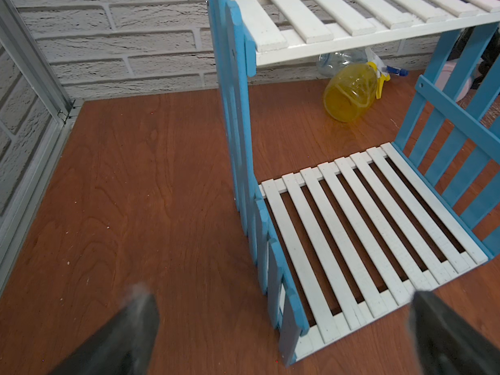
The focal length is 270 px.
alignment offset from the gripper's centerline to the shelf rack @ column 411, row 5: right by 9.4 centimetres, up by 8.6 centimetres
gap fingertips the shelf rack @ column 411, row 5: 20.7 centimetres
